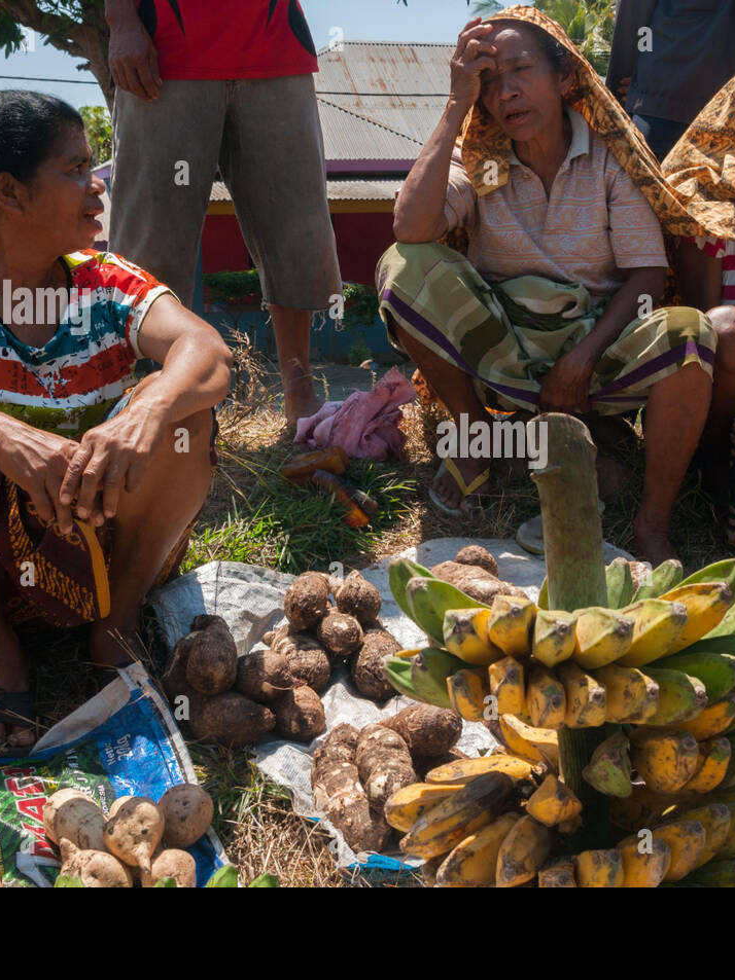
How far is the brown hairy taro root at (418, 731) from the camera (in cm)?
239.8
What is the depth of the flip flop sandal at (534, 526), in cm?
370.7
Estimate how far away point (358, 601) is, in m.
2.961
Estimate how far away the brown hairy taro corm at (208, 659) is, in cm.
249.6
